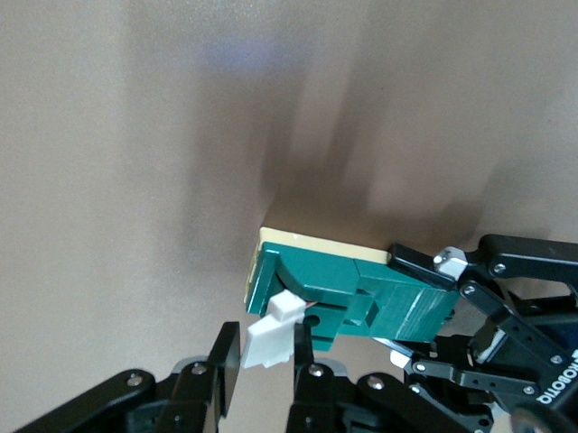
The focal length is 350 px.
Determine whether pixel (112, 152) is located at a distance greater than 300 millimetres from the camera. (yes/no)
=> No.
Is pixel (37, 262) more distant from the camera than 400 millimetres? (yes/no)
=> No.
Estimate, in the real 3D scene, the distance from pixel (191, 160) to pixel (536, 320). Tell me briefly.
=> From pixel (191, 160) to pixel (536, 320) it is 197 millimetres.
Give the depth of pixel (63, 419) relative to the camera. Tell me briefly.
=> The z-distance from the camera to pixel (63, 419) is 94 millimetres.
